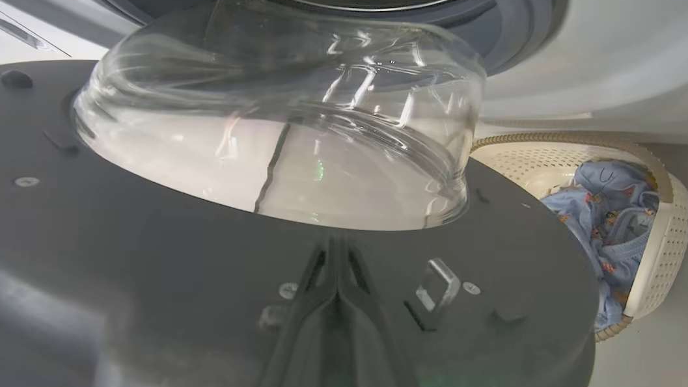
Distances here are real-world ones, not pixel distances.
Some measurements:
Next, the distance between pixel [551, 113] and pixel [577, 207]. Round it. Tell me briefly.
It's about 13 centimetres.

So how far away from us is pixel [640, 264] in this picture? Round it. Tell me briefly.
Estimated at 31 centimetres.

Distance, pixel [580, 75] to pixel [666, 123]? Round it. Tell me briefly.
11 centimetres or so.

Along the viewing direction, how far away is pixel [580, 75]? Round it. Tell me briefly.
Maybe 27 centimetres.

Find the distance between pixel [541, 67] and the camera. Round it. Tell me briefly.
Its depth is about 27 centimetres.

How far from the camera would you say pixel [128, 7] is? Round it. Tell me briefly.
Somewhere near 22 centimetres.

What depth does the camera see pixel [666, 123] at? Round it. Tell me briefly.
That's 30 centimetres.

